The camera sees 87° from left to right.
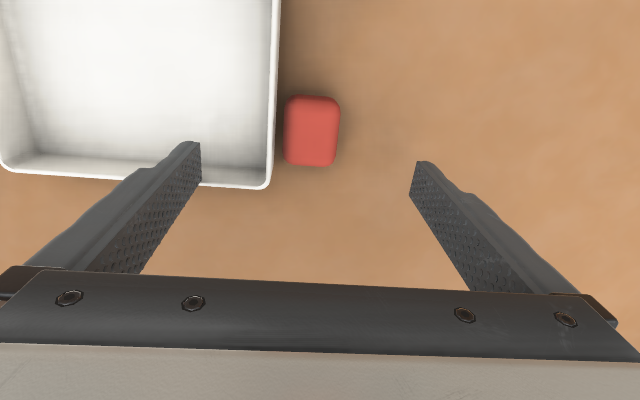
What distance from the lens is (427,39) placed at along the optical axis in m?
0.22

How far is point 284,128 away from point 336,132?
0.108ft

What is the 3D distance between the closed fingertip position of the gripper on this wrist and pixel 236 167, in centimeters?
6.2

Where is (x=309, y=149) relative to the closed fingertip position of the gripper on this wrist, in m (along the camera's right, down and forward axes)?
(0.000, -0.014, 0.009)

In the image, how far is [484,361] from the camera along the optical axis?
64 mm

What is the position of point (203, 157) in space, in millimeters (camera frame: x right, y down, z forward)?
(-82, -30, 239)

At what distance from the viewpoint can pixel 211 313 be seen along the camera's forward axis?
68mm

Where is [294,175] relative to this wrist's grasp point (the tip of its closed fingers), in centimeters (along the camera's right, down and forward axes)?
(-1.3, 0.0, 4.4)

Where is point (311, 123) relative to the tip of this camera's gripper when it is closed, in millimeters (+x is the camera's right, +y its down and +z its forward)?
(1, -29, 1)

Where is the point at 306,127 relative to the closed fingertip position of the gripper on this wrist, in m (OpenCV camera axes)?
(-0.002, -0.026, 0.002)

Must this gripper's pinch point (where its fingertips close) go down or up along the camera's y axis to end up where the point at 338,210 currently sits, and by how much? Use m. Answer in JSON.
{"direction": "down", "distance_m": 0.027}

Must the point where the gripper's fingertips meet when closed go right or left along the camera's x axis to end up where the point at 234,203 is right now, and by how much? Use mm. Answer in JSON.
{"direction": "left", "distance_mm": 59}

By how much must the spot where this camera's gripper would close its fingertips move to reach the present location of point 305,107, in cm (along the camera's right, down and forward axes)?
(-0.3, -3.8, -0.2)

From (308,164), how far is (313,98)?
1.64 inches

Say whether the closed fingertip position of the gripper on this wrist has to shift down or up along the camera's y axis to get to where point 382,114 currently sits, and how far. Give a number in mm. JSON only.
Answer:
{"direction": "up", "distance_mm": 41}

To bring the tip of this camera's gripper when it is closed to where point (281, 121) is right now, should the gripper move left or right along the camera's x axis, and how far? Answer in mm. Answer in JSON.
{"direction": "left", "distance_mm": 20}

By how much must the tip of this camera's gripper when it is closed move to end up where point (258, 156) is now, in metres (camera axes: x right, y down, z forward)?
(-0.037, -0.013, 0.033)

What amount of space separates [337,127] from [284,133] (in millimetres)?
34

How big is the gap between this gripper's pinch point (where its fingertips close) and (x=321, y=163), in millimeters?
17

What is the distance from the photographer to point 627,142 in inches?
10.01
